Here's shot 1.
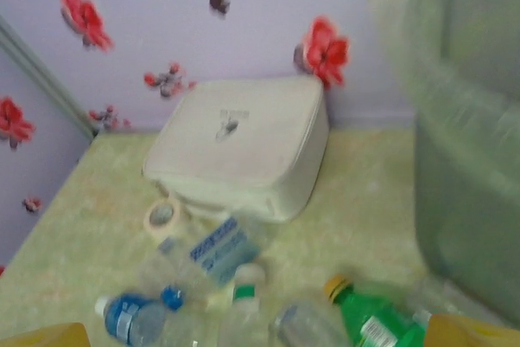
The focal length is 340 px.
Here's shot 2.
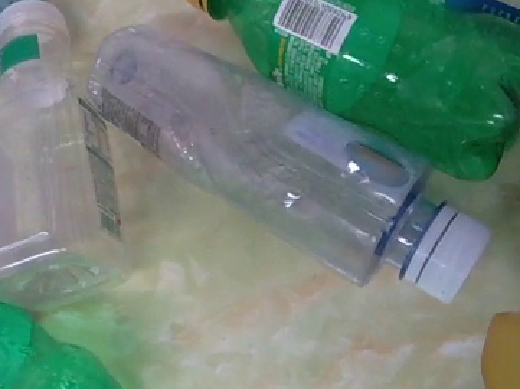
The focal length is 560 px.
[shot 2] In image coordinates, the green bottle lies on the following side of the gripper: right.
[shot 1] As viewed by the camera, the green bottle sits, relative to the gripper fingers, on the right.
